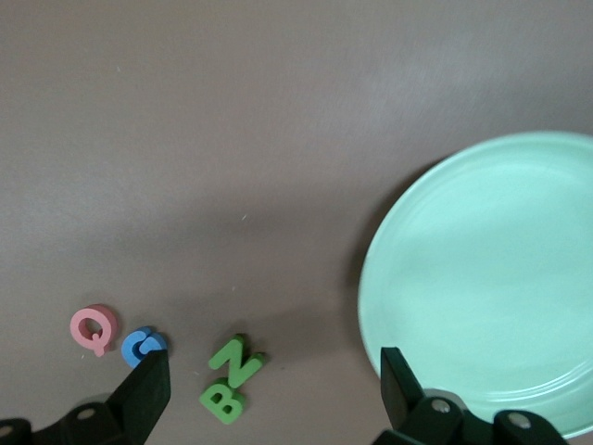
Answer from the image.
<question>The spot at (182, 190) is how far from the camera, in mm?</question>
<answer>249</answer>
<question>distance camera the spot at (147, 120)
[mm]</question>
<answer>243</answer>
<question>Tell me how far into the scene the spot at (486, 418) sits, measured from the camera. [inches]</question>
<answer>9.6</answer>
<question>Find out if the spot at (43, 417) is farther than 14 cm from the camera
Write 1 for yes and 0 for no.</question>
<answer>1</answer>
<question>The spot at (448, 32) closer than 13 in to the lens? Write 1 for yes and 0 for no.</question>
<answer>1</answer>
